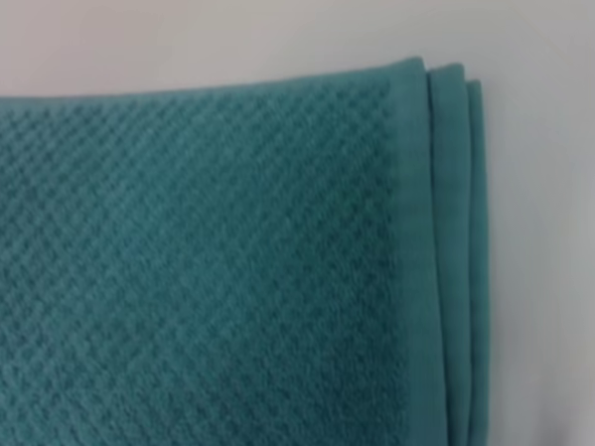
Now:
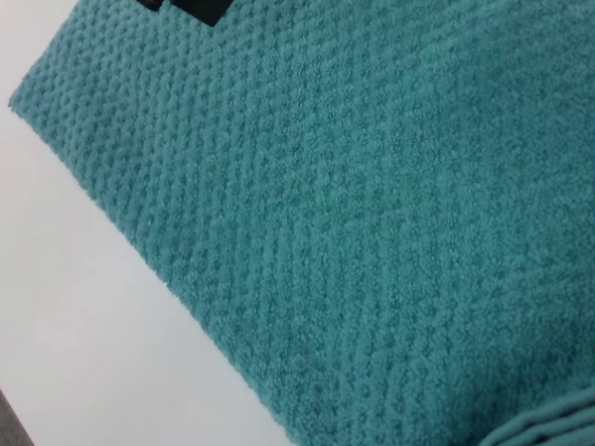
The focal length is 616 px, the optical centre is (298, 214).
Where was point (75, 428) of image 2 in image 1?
out of view
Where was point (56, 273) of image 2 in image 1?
out of view
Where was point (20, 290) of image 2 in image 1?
out of view
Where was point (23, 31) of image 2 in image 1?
out of view
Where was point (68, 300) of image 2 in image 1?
out of view
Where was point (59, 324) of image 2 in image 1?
out of view
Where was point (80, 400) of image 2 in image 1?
out of view
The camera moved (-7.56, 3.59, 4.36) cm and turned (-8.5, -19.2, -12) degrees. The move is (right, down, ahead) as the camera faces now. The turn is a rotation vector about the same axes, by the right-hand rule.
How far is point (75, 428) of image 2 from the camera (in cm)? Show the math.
Match in image 1: out of view, so can't triangulate
Estimated depth ~ 26.3 cm
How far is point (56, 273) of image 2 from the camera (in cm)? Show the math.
Match in image 1: out of view, so can't triangulate
Estimated depth ~ 27.0 cm
